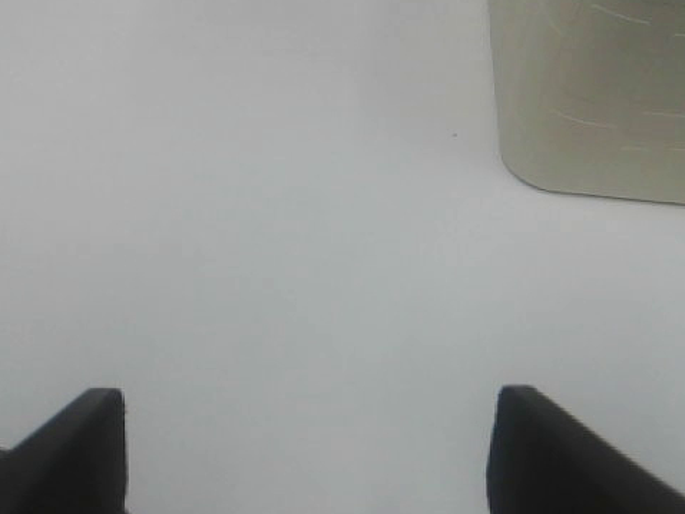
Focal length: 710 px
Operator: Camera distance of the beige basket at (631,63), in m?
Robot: 0.350 metres
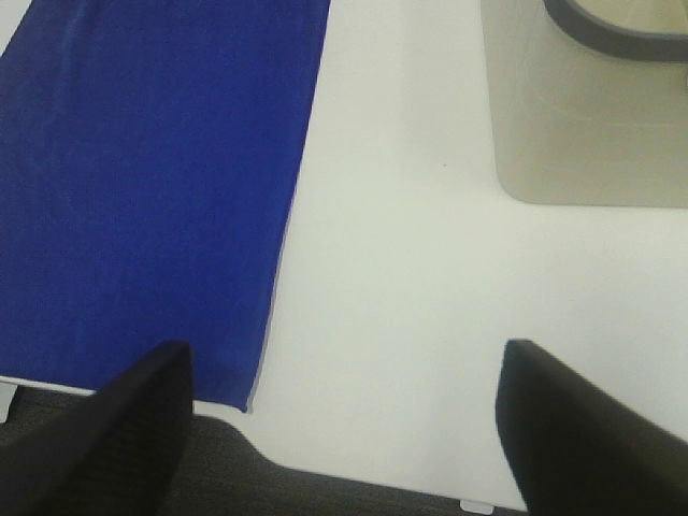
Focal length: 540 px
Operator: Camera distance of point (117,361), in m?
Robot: 0.430 metres
